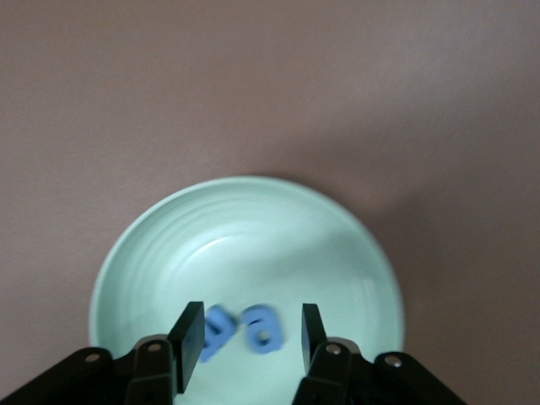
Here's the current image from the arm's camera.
How far is the green plate at pixel (152,253) from the end of the gripper fingers (millimetres)?
97
